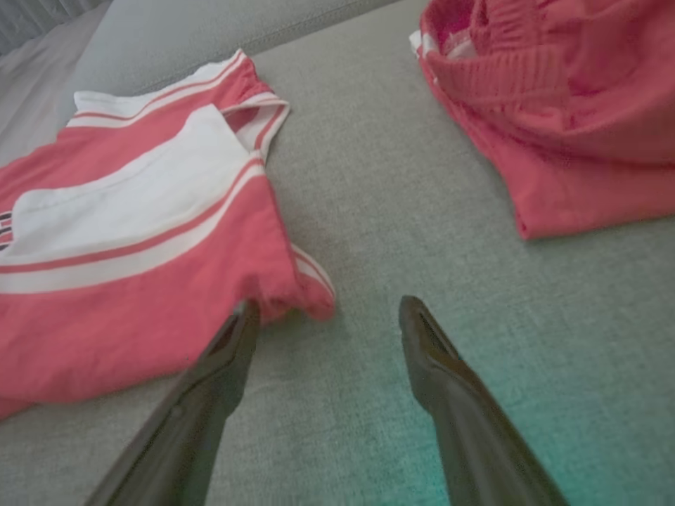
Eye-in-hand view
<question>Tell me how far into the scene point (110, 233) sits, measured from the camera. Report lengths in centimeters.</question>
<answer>Close to 16 centimeters.</answer>
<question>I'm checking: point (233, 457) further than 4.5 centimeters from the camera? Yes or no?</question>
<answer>yes</answer>
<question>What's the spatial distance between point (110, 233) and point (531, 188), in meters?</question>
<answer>About 0.18 meters, straight-line.</answer>
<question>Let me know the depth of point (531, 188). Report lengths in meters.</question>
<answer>I'd estimate 0.13 meters.</answer>
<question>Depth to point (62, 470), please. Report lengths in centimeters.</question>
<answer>Close to 11 centimeters.</answer>
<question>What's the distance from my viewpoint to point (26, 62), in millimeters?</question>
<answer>The camera is 2327 millimeters from point (26, 62).</answer>
